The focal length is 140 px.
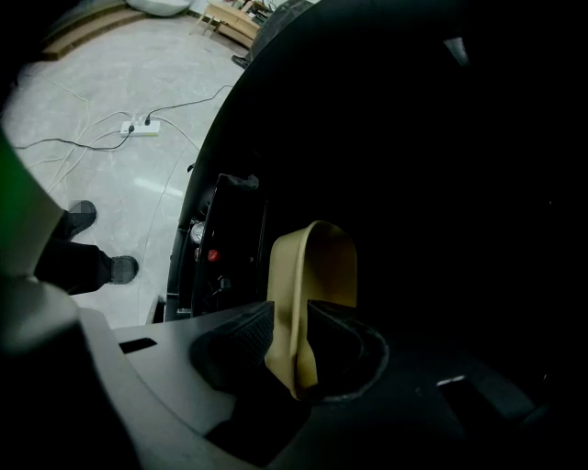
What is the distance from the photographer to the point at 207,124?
2.295 ft

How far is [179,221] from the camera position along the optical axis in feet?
1.585

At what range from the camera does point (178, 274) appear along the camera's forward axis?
0.490 m

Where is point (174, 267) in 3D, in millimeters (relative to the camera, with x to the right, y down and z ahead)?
(-534, 155, 501)

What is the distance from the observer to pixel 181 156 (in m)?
0.593

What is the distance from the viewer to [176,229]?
568mm

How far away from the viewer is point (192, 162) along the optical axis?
640mm

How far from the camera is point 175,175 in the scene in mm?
571

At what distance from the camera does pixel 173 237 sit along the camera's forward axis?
551mm

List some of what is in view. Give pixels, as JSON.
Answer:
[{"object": "tan container", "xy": [321, 266]}]

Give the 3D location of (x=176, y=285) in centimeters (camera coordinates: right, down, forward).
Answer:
(-50.3, 22.5, 47.6)
